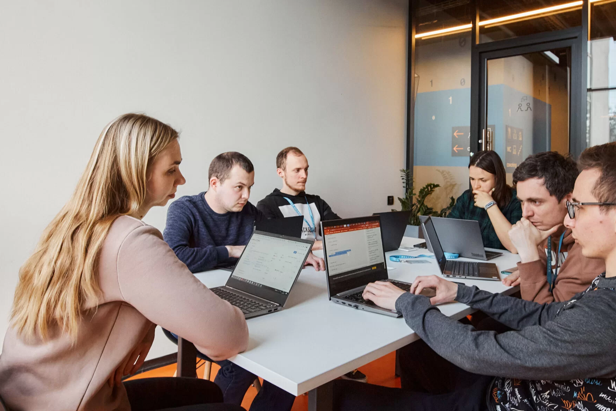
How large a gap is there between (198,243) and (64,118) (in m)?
1.03

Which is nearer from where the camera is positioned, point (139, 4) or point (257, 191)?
point (139, 4)

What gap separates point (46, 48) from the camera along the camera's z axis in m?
2.65

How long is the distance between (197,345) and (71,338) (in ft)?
0.89

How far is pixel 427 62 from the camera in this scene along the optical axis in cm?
506

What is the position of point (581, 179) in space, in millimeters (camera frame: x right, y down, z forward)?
(706, -68, 1161)

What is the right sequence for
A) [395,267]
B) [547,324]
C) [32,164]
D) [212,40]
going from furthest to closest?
[212,40]
[32,164]
[395,267]
[547,324]

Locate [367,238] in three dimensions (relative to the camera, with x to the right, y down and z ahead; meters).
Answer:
(0.23, 0.13, 1.78)

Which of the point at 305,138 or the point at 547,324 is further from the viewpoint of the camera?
the point at 305,138

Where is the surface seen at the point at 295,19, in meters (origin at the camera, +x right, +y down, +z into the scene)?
(-0.09, -1.53, 3.98)

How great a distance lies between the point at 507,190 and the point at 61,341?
2.78 m

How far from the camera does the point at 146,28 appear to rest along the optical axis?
10.0 ft

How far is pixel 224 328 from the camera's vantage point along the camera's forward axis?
1.12 metres

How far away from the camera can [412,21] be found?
5139mm

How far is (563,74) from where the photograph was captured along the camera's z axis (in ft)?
13.0

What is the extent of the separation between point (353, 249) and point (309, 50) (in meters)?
2.81

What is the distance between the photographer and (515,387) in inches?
45.0

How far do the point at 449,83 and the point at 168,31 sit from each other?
2.91m

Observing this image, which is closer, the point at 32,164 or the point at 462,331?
the point at 462,331

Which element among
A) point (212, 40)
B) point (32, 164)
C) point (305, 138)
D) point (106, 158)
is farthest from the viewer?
point (305, 138)

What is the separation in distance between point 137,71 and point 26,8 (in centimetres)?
61

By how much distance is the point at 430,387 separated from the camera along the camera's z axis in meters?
1.62

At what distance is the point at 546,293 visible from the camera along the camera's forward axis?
63.5 inches
